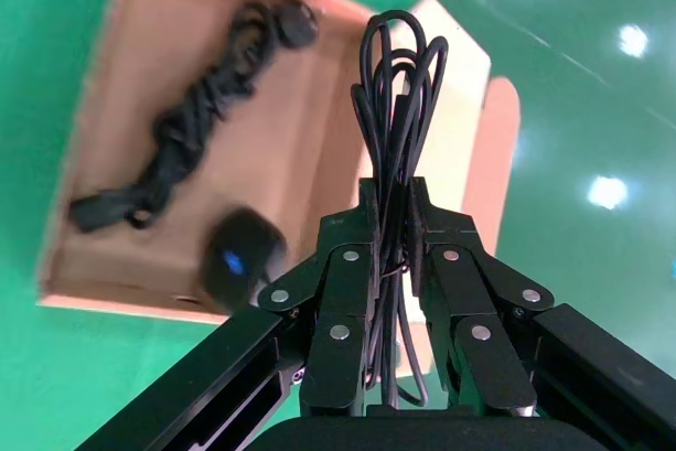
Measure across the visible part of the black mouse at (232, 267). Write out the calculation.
Real size ≈ 6.4 cm
Opposite edges: (209, 294), (270, 223)
Size in the image = √((270 − 209)² + (294 − 223)²) = 94 px
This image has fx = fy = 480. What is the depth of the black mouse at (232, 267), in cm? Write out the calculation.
Depth = focal length × real size ÷ size in the image = 480 × 6.4 ÷ 94 = 32.7 cm
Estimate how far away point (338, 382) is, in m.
0.078
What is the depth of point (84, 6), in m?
0.298
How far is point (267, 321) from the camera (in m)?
0.094
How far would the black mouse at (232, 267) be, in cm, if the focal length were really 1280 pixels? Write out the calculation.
Depth = focal length × real size ÷ size in the image = 1280 × 6.4 ÷ 94 = 87.1 cm
